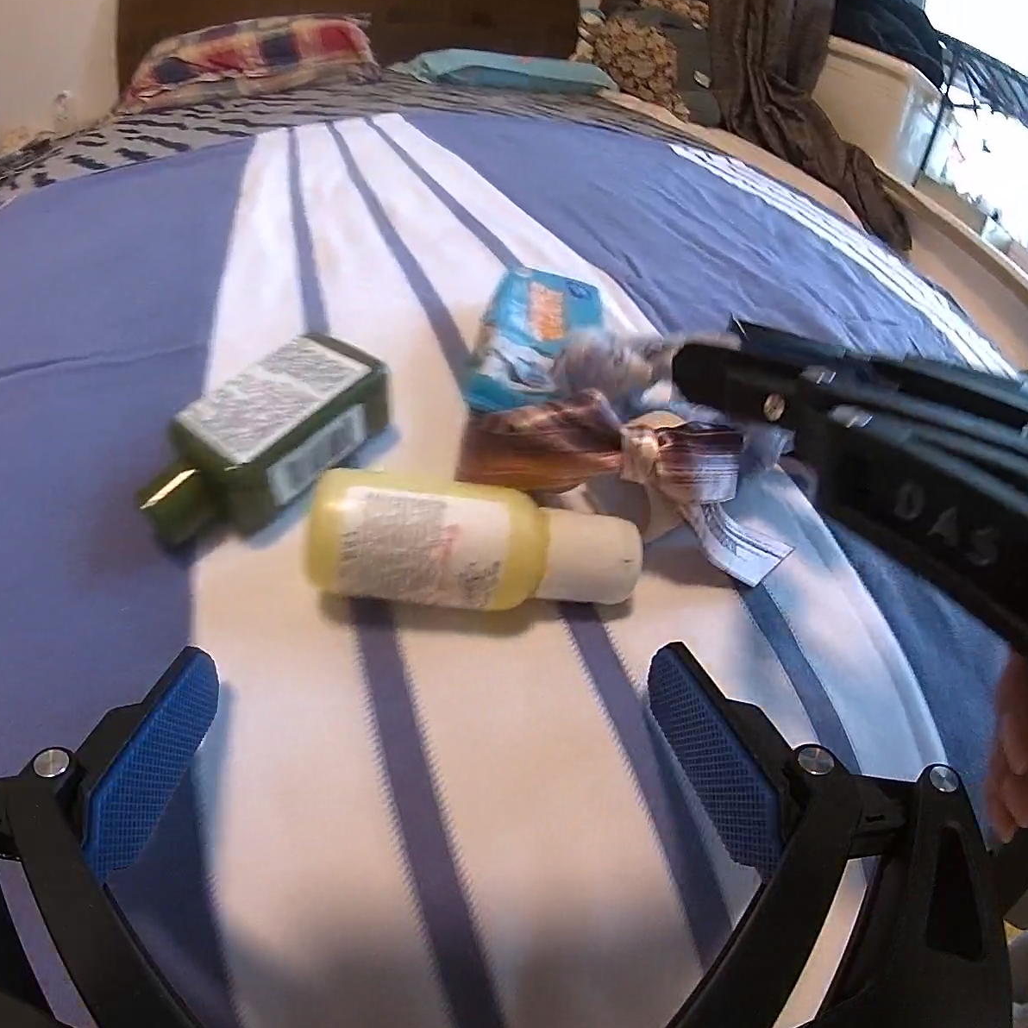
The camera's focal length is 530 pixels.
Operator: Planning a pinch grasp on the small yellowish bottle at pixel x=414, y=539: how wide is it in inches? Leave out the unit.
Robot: 1.1
